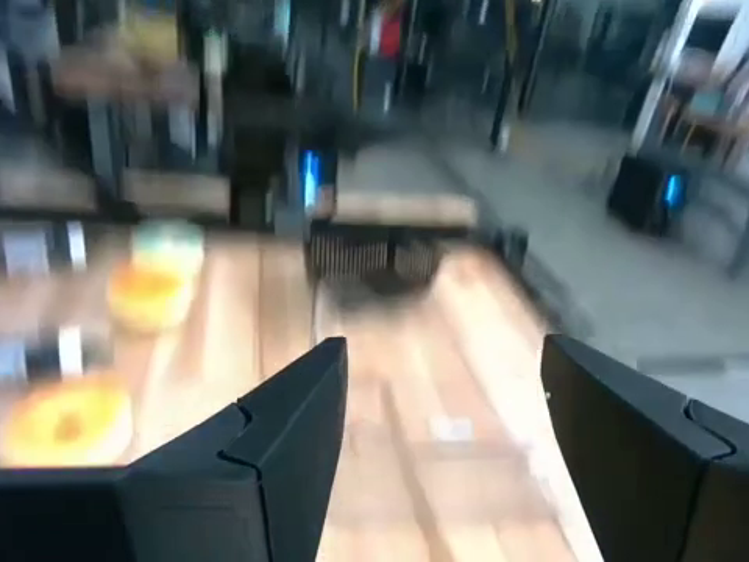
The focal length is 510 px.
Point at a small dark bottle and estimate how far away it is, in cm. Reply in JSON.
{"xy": [11, 361], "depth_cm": 40.5}
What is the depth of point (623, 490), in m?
0.08
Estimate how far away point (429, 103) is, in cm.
477.4
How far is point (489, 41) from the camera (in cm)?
455.7
